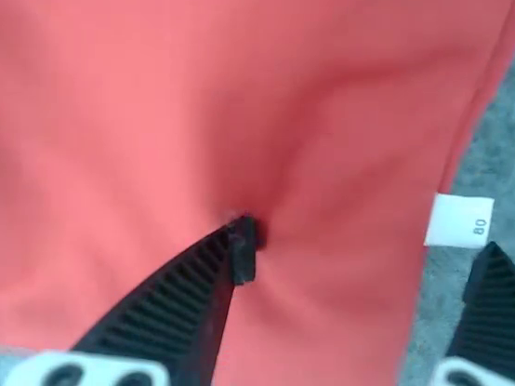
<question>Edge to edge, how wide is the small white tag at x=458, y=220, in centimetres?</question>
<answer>2.0</answer>
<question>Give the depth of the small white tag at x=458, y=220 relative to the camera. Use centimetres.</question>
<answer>13.2</answer>
